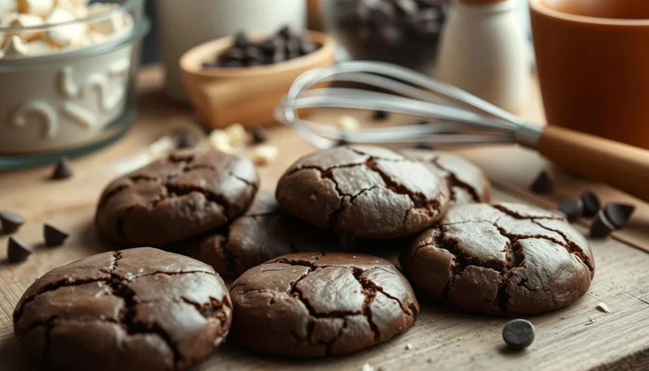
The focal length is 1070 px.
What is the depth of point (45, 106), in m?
0.495
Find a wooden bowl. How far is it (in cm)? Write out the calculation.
Position in the image: (246, 82)
Edges: (189, 95), (333, 62)
Span in the image = sqrt((333 - 189)**2 + (95 - 62)**2) = 148 px
True span ~ 7.5 cm
Distance from the camera = focal length * true span / span in the image = 1070 * 7.5 / 148 = 54.2 cm
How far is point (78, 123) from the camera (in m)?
0.511
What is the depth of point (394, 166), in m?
0.414
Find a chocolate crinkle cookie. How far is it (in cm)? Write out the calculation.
Position in the image: (501, 260)
Edges: (400, 258), (592, 264)
Span in the image = sqrt((592 - 400)**2 + (264 - 258)**2) = 192 px
True span ~ 7.0 cm
Distance from the camera = focal length * true span / span in the image = 1070 * 7.0 / 192 = 39.0 cm
